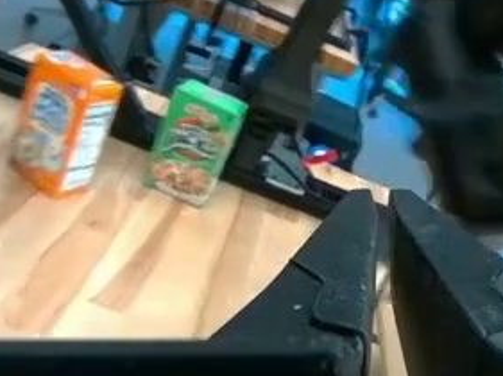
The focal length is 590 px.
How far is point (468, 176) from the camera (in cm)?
26.2
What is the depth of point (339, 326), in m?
0.06
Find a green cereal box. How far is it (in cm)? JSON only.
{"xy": [203, 122], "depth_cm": 62.2}
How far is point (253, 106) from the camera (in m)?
0.70
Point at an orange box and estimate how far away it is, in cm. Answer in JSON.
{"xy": [72, 95], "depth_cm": 53.5}
